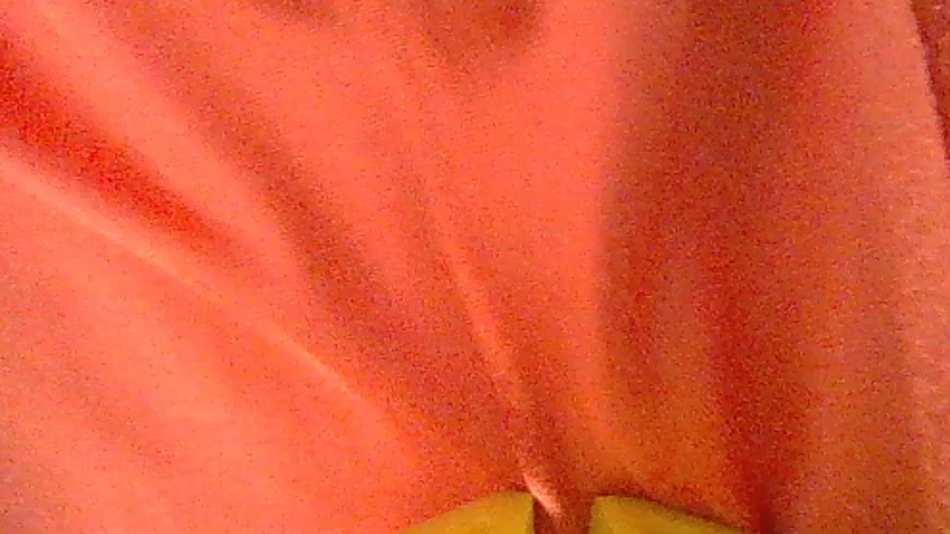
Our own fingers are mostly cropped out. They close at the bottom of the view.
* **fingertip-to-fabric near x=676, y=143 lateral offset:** 1.0 cm right.
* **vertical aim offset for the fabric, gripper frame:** 4.8 cm up.
